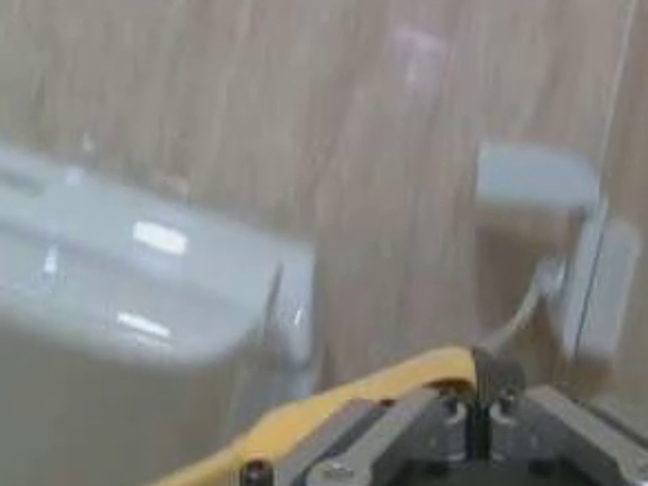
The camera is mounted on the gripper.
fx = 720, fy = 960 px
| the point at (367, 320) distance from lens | 774 millimeters |
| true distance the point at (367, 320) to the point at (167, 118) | 260 millimeters |
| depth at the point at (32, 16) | 777 millimeters |
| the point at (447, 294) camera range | 764 millimeters |
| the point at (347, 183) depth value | 764 millimeters |
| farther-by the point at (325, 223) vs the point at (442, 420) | 616 millimeters |
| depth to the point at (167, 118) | 776 millimeters |
